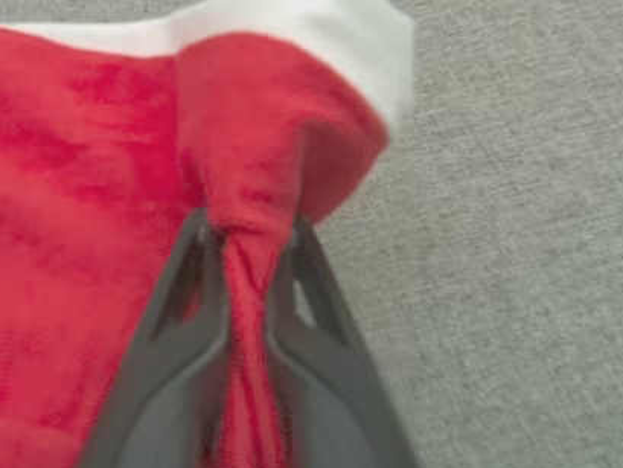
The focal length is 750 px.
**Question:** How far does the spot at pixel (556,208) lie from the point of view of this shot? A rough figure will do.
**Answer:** 16 cm.

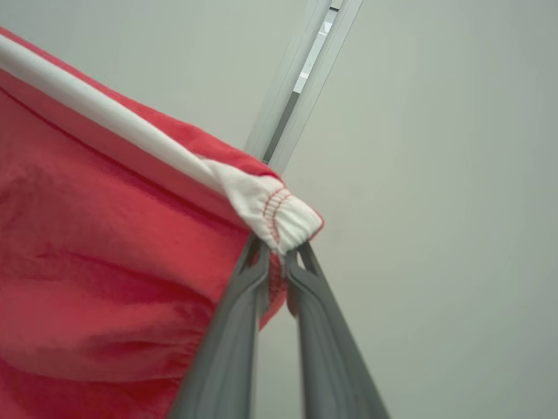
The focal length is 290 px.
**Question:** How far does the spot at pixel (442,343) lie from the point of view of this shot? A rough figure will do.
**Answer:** 41 cm.

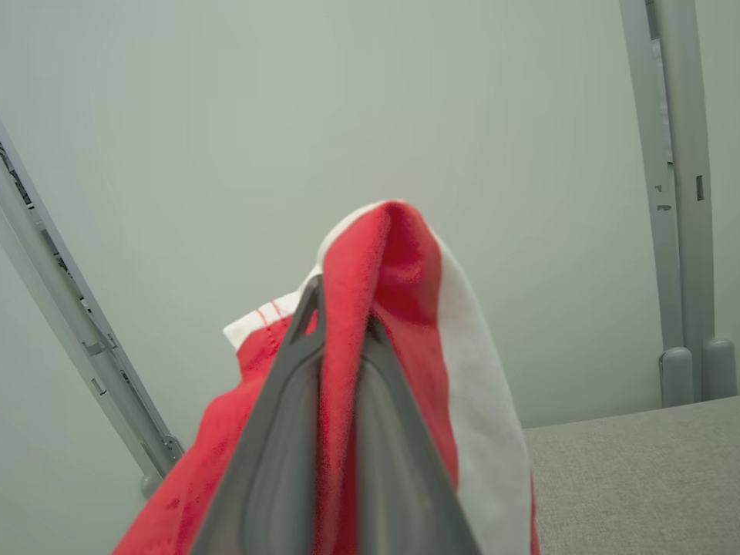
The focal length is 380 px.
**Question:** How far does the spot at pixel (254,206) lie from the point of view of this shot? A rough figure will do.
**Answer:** 56 cm.

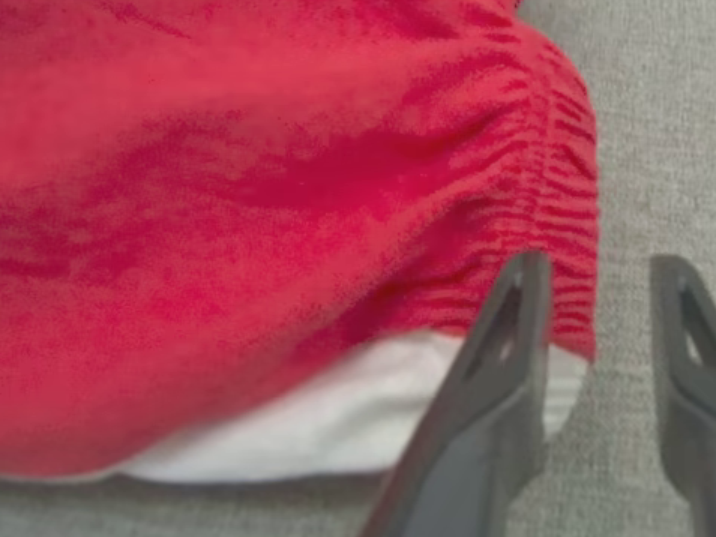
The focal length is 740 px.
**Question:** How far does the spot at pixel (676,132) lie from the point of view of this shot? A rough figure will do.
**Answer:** 16 cm.

